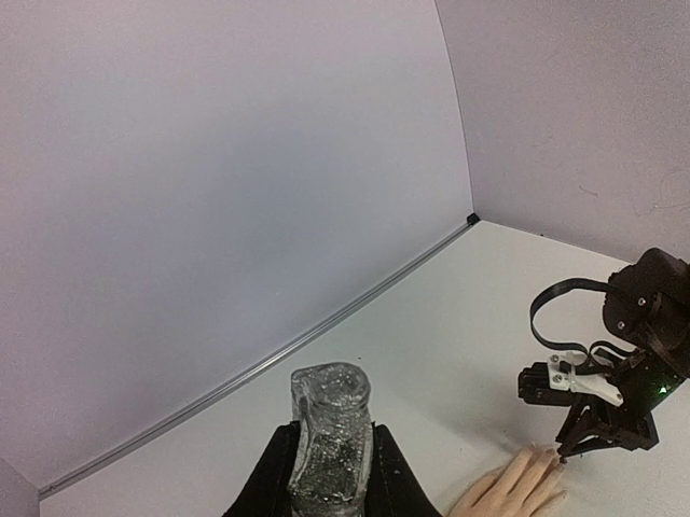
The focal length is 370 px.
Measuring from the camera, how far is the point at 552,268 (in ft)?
1.980

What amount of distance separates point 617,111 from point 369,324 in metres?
0.588

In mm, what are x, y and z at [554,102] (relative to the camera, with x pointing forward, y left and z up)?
(573, -415, 283)

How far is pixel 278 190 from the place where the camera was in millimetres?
577

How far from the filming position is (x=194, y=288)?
1.763ft

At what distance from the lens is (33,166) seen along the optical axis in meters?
0.362

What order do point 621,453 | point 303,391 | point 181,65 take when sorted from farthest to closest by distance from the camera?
point 181,65 → point 621,453 → point 303,391

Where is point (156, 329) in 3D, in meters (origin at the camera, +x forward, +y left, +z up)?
(0.515, 0.276, -0.119)

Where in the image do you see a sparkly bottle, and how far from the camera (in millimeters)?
[330, 414], 83 millimeters

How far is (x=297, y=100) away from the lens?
0.552m

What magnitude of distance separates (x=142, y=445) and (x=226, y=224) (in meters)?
0.399

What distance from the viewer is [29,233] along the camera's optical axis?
1.238 ft

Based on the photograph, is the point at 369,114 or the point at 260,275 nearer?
the point at 260,275

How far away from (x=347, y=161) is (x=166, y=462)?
58.5 centimetres

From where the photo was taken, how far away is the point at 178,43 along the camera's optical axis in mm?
427

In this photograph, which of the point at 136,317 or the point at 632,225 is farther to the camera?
the point at 632,225

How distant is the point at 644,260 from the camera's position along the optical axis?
207 millimetres

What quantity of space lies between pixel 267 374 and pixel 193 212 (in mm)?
289
